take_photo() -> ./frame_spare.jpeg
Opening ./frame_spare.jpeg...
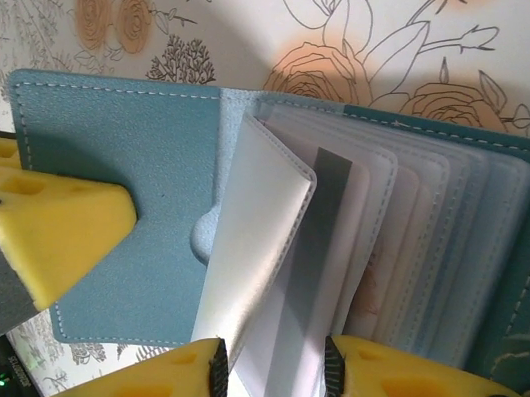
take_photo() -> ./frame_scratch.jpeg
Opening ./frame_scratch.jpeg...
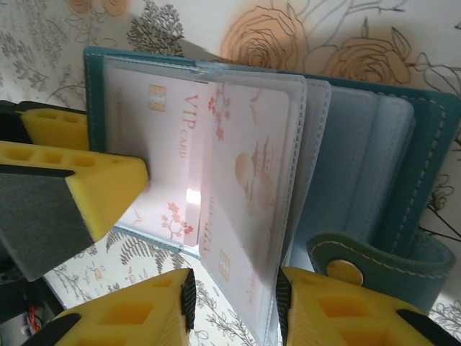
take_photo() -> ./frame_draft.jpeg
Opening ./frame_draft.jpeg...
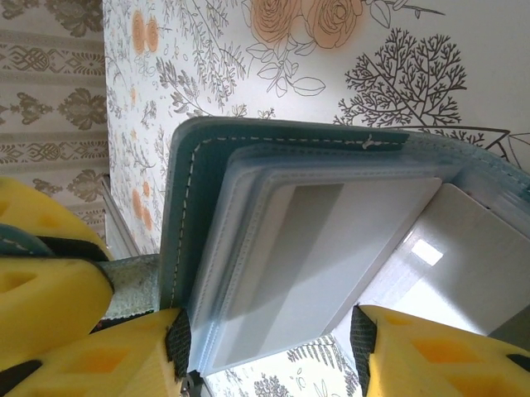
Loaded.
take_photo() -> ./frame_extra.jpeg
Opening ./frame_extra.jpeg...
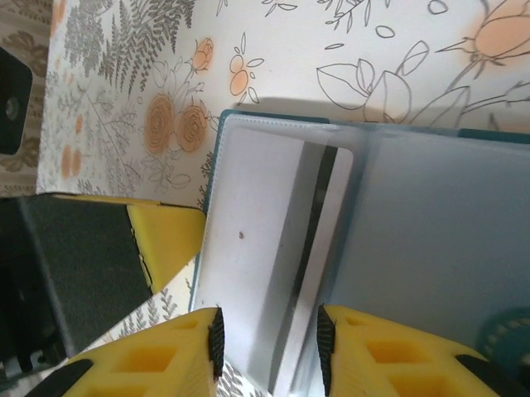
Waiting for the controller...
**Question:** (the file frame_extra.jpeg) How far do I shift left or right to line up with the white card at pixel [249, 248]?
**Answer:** Left by 0.3 inches

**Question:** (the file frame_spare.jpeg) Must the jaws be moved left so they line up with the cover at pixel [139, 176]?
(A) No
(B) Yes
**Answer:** (B) Yes

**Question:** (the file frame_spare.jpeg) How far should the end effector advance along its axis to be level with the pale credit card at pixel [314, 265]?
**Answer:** 0.4 inches

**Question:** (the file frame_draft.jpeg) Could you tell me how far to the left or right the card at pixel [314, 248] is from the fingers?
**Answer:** Right by 0.5 inches

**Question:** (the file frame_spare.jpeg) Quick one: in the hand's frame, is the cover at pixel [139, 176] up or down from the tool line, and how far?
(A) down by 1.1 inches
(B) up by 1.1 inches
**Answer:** (B) up by 1.1 inches

